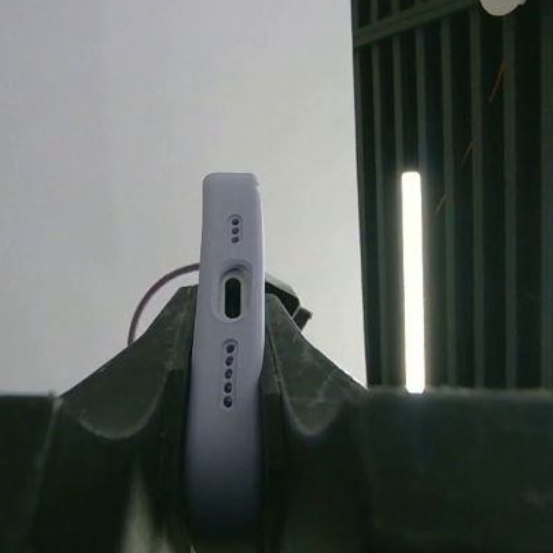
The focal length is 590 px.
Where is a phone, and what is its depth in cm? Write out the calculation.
Location: (222, 430)
Endpoints: (191, 361), (262, 363)
Apparent size = √((262 − 191)² + (363 − 361)²) = 71 px
Real size ≈ 1.1 cm
Depth = focal length × real size ÷ apparent size = 590 × 1.1 ÷ 71 = 9.1 cm
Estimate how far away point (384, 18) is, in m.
2.619
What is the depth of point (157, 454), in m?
0.064
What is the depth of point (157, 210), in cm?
87.8
